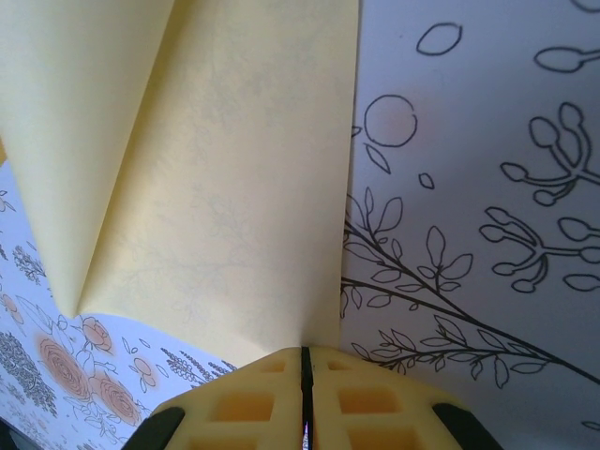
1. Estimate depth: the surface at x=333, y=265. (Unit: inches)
3.1 in.
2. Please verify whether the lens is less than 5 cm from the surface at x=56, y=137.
No.
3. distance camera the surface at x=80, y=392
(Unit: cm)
18.5 cm.
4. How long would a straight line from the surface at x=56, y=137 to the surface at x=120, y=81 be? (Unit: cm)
2.1 cm.
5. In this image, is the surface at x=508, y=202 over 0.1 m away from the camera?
No.
